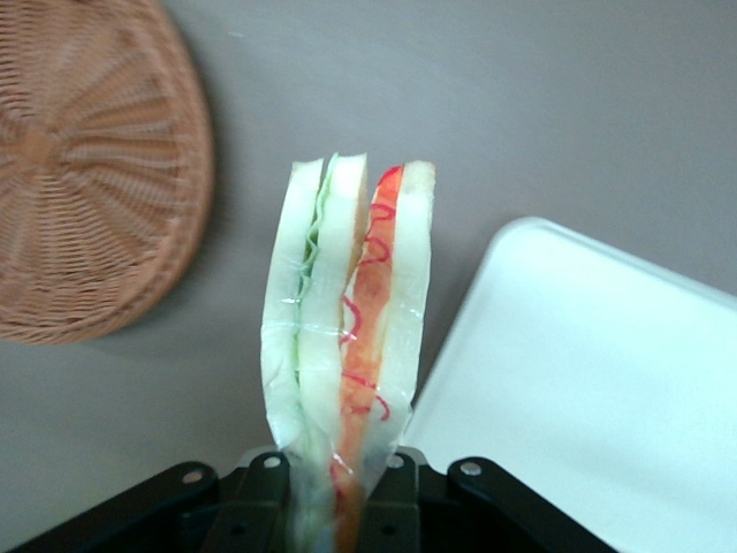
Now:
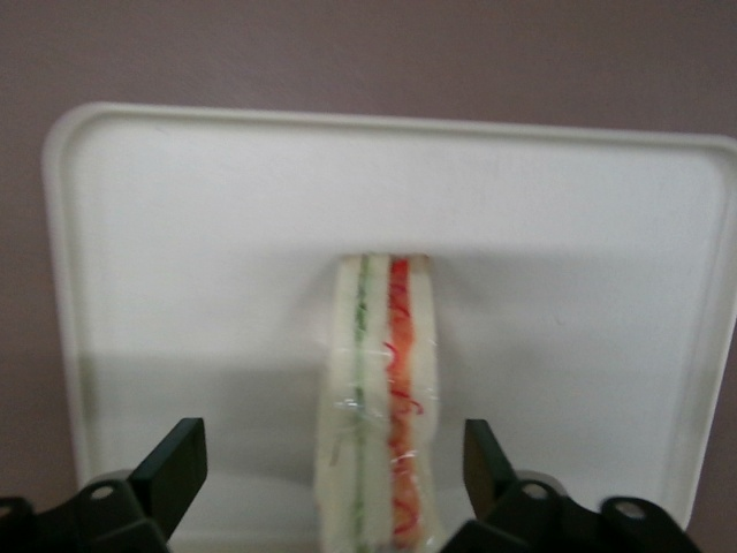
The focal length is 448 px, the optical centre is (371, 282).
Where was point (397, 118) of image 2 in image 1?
[703, 282]
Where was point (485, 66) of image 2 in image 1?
out of view
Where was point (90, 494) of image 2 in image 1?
on the gripper
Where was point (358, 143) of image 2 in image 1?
[672, 288]
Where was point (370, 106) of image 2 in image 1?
[691, 270]
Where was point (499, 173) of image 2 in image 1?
out of view
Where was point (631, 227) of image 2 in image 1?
out of view
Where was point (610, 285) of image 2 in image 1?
out of view
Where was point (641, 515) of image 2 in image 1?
on the gripper
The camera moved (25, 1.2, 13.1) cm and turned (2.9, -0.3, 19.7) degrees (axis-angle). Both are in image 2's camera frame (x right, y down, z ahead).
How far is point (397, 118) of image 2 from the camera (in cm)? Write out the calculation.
Match in image 1: (703, 282)
Lens distortion: small
With the camera's turn undone = (703, 282) rotated by (-2.9, 0.3, -19.7) degrees = (689, 192)
Shift in x = 689 - 397 = 292 px
Pixels from centre = 689 - 371 = 318 px
Depth = (focal length × move right - pixels from centre × move ahead) / shift = (448 × 25 - 318 × 13.1) / 292 = (11200 - 4165.8) / 292 = 7034.2 / 292 = 24.1 cm
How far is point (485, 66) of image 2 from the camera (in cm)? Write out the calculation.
Match in image 1: out of view, so can't triangulate
Depth by eye ≈ 23.4 cm
